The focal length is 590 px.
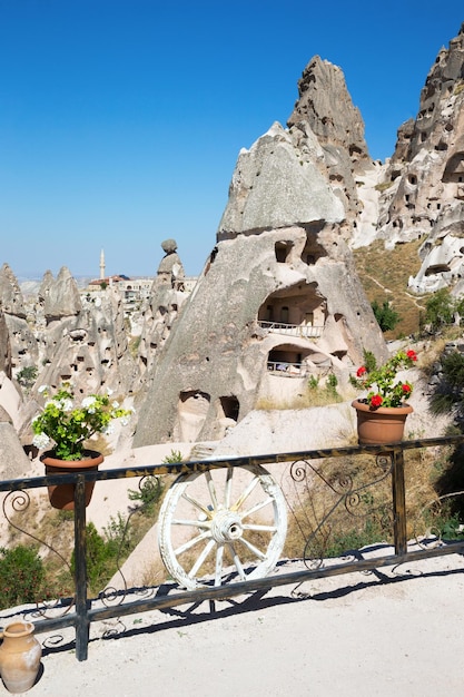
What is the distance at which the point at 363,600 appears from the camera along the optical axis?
11.5 ft

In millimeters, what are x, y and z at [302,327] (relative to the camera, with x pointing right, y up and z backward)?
(2008, 590, -16766)

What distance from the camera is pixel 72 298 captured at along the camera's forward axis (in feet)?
97.8

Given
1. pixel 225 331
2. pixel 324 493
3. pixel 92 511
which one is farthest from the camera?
pixel 225 331

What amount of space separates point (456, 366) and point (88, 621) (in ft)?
22.5

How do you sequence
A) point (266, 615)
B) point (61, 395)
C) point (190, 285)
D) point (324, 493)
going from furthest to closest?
point (190, 285) → point (324, 493) → point (61, 395) → point (266, 615)

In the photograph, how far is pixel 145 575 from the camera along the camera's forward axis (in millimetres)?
6996

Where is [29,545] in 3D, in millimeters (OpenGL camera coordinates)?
(-3825, -3709, -11055)

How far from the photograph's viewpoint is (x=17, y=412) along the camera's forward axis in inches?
680

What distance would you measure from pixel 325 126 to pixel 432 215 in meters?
12.8

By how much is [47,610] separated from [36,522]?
883 cm

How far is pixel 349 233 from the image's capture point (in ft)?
137

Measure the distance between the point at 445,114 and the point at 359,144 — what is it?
10.6m

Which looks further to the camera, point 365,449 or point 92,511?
point 92,511

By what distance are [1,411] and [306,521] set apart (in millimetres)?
9188

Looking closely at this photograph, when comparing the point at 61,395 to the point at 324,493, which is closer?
the point at 61,395

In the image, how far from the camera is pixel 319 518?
732cm

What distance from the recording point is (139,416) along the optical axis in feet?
54.0

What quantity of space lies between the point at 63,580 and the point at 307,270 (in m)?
10.5

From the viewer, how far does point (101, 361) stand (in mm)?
28016

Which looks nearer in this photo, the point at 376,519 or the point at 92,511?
the point at 376,519

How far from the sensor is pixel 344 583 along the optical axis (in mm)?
3709

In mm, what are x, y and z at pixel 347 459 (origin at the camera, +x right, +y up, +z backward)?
(1595, -1526, -8070)
